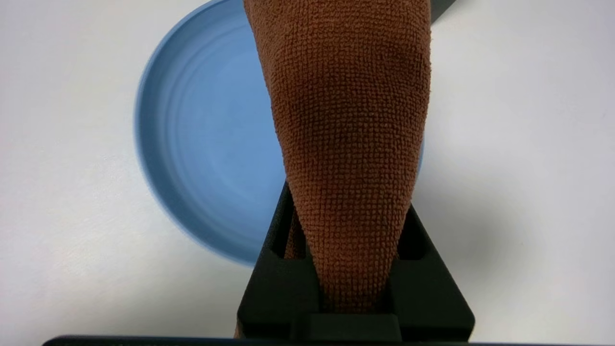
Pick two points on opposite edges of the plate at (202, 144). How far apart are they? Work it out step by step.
Physical size: about 16.2 cm
Opposite edges: (180, 20), (231, 259)
Apparent size = sqrt((231 - 180)^2 + (259 - 20)^2) = 244 px
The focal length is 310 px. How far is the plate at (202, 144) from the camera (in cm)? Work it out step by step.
Distance from the camera = focal length * physical size / apparent size = 310 * 16.2 / 244 = 20.6 cm
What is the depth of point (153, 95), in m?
0.204
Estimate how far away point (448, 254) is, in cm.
26.9
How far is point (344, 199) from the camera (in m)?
0.069
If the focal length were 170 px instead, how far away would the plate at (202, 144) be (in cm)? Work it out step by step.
Distance from the camera = focal length * physical size / apparent size = 170 * 16.2 / 244 = 11.3 cm
